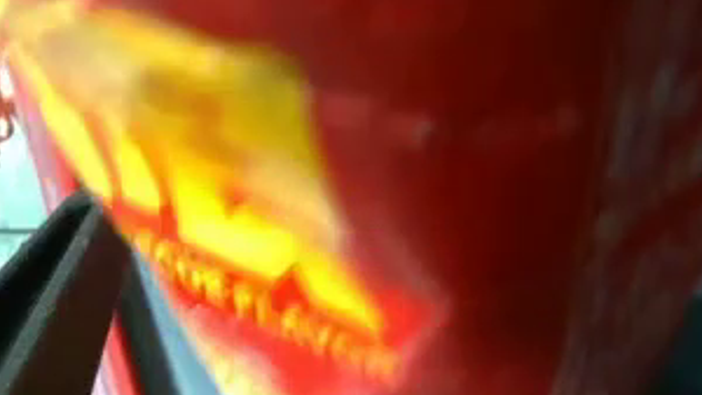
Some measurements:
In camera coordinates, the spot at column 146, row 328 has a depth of 0.205 m.
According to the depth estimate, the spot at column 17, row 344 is 0.090 m from the camera.
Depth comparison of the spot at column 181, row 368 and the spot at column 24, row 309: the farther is the spot at column 181, row 368.
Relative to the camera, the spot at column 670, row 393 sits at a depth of 0.177 m.
